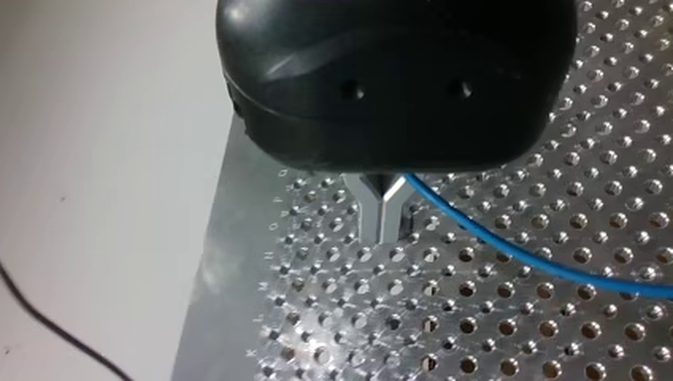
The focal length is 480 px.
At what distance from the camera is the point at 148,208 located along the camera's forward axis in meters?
0.35

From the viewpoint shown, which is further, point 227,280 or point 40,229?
point 40,229

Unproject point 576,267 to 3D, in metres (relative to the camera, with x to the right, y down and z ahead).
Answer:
(0.127, 0.036, 0.260)

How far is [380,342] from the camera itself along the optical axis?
269mm

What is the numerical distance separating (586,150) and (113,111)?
36.0 cm

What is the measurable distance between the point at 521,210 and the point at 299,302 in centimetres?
14.3

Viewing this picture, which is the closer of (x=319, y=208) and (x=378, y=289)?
(x=378, y=289)

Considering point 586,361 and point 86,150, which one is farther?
point 86,150

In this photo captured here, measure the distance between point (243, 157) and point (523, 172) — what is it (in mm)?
190

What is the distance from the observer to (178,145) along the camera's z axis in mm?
372

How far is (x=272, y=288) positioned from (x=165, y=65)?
0.765 ft

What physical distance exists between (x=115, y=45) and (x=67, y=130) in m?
0.10

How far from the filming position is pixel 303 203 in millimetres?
320

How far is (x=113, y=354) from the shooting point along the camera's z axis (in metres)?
0.31

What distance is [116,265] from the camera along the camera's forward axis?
337 millimetres

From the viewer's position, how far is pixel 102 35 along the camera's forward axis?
459 millimetres

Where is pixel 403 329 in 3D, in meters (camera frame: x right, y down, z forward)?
(0.035, 0.071, 0.268)

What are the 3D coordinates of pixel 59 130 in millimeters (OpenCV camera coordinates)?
(-240, -60, 414)

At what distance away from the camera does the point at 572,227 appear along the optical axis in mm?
270

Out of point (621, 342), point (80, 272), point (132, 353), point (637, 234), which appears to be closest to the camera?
point (621, 342)

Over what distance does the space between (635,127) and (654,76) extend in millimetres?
39

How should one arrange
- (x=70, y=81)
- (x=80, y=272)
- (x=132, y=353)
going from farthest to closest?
(x=70, y=81)
(x=80, y=272)
(x=132, y=353)

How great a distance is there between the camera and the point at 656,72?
11.70 inches
